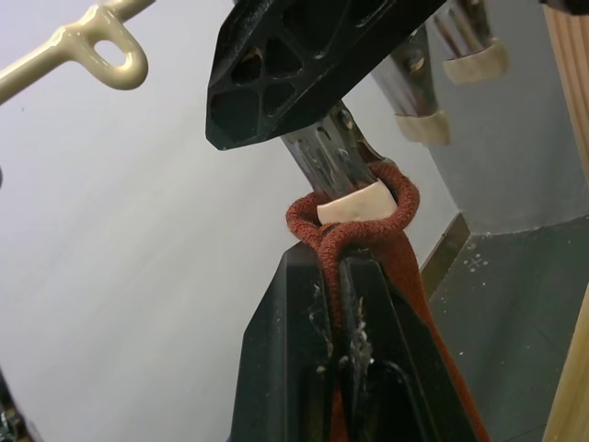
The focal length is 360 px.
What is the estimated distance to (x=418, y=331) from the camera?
6.7cm

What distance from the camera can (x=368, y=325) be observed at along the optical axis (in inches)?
2.49

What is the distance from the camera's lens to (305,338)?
0.063 meters

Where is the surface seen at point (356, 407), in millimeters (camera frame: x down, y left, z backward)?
(32, -11, -61)

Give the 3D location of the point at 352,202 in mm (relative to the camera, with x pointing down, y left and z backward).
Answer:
(-5, -15, -93)

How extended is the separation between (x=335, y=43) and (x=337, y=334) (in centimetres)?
5.3

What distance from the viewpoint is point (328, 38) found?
0.065 meters

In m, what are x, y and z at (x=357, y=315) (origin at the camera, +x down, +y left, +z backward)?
(0.017, -0.012, -0.065)

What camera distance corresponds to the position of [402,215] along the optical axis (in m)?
0.091

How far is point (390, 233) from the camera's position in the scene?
90mm

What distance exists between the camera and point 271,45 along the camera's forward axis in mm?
66

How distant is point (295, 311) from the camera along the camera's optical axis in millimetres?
67

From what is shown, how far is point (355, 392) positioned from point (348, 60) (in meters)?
0.060

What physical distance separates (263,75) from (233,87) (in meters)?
0.016

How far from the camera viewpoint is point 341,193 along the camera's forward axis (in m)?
0.097

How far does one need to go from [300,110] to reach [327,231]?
0.102 ft

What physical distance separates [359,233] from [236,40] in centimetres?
5.1
